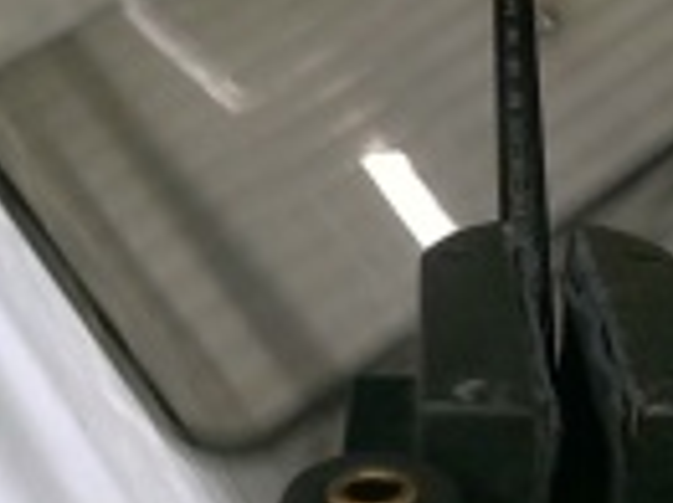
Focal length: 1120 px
Quick one: depth of the point at (418, 238) in inches? Roughly is fine. Just the number.

10

Camera-to-point at (449, 213) range in inches? Roughly is fine. Just the number.

10

Checking: how far is the bin at (105, 23) from my camera right now in inches? Roughly is fine. Just the number.

11

What margin of depth does the point at (79, 474) have over the point at (357, 479) in inches? Roughly is fine. Just the number.

6

What's the depth to the point at (305, 243) in inches? Roughly is fine. Just the number.

10

Depth to the point at (12, 64), please. (in inches) Roughly is fine. Just the number.

11

Tell me the distance from the viewpoint to the point at (449, 94). (in inches) Roughly is fine. Just the number.

10

